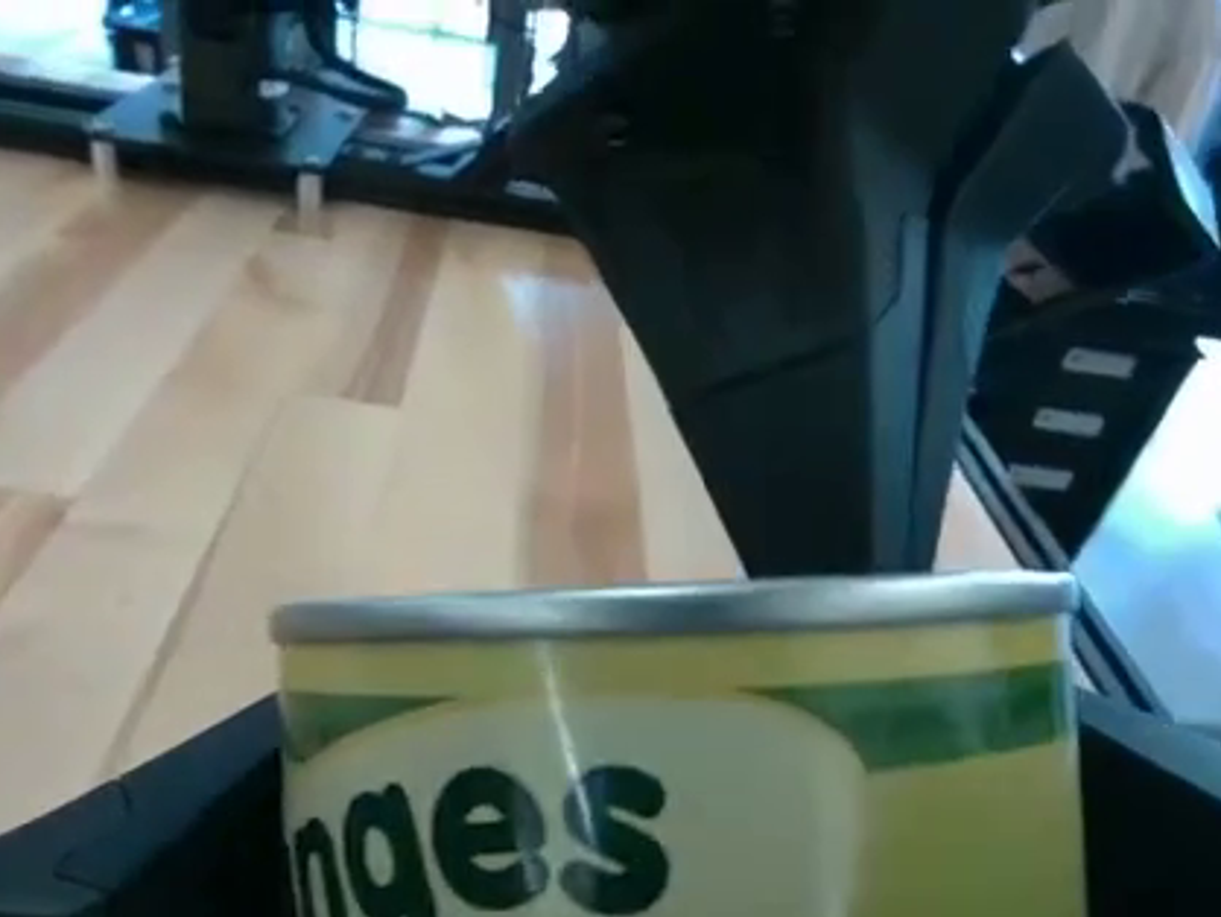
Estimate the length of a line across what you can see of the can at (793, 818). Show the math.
True size ≈ 6.0 cm
Edge pixels: (285, 835), (1079, 810)
Size in the image = √((1079 − 285)² + (835 − 810)²) = 794 px
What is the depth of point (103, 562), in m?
0.265
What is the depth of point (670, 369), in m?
0.121
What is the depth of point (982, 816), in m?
0.064
